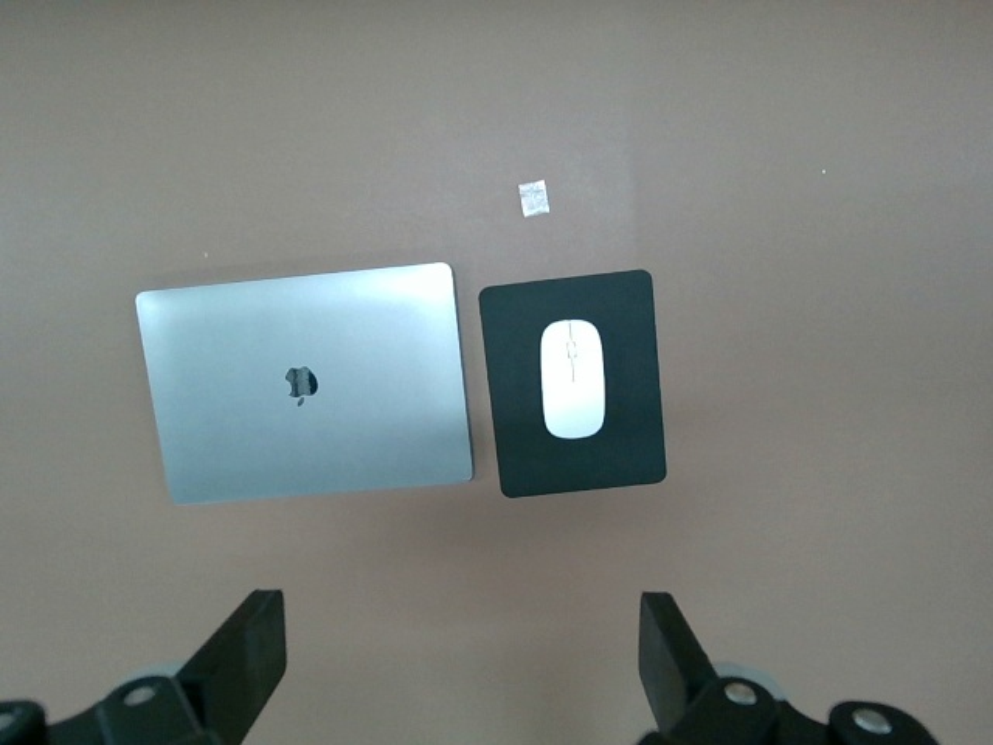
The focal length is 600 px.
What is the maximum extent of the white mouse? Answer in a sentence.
At full length, the white mouse measures close to 11.3 cm.

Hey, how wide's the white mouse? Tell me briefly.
The estimated width of the white mouse is 5.7 cm.

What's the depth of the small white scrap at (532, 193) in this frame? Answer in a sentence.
From where the picture was taken, the small white scrap at (532, 193) is about 54.9 cm away.

